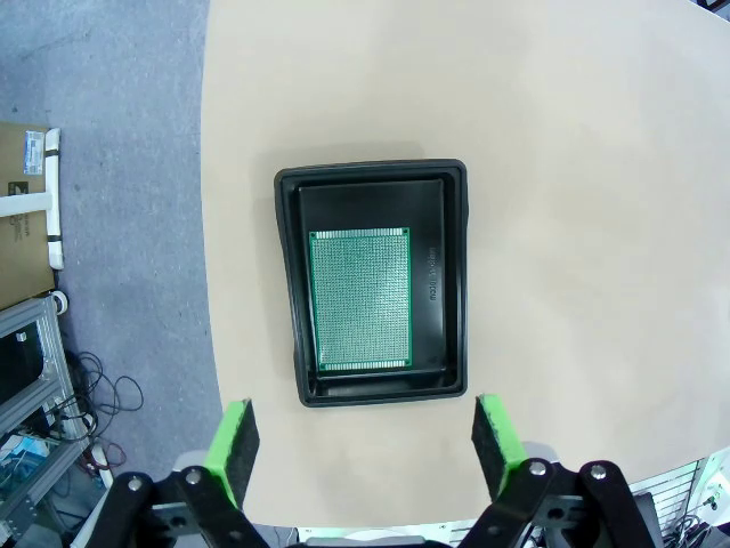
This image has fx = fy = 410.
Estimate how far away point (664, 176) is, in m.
0.32
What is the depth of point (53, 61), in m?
1.00
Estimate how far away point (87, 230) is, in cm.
115.1
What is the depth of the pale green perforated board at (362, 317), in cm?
34.8
